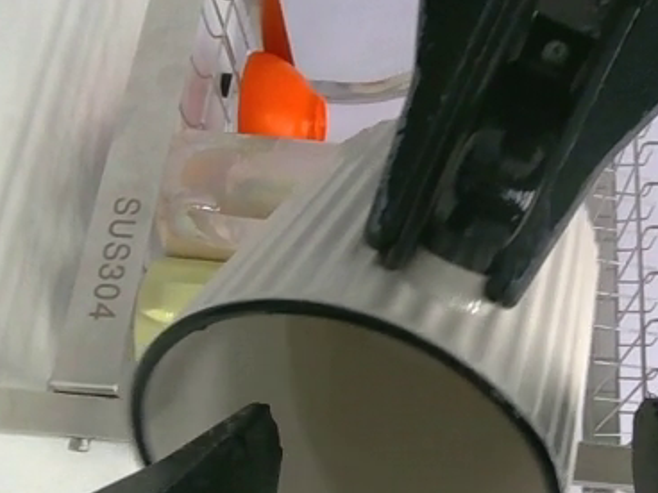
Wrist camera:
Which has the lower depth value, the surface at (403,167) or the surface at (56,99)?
the surface at (403,167)
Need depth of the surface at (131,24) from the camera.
56.0 cm
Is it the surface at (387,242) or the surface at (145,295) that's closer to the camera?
the surface at (387,242)
